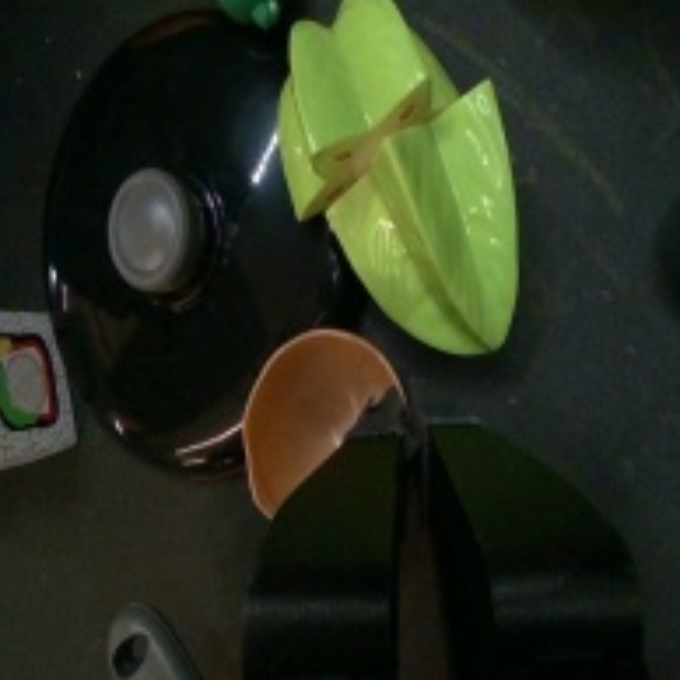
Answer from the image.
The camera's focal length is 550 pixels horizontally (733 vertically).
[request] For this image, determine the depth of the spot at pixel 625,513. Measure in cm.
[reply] Around 14.7 centimetres.
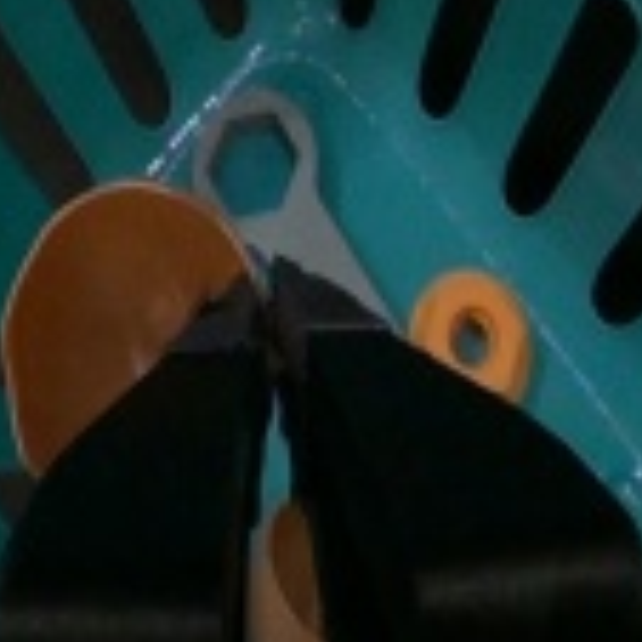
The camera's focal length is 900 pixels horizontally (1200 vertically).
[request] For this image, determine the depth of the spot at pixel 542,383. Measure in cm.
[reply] Around 27.0 centimetres.
